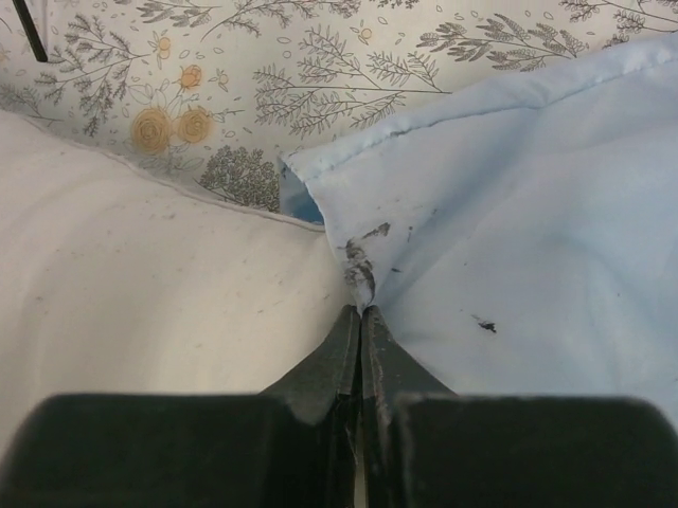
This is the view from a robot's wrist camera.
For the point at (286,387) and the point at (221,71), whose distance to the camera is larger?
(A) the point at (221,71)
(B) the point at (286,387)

A

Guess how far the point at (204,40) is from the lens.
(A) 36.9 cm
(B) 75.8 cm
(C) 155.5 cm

A

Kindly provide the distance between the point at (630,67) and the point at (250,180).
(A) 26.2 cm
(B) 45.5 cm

A

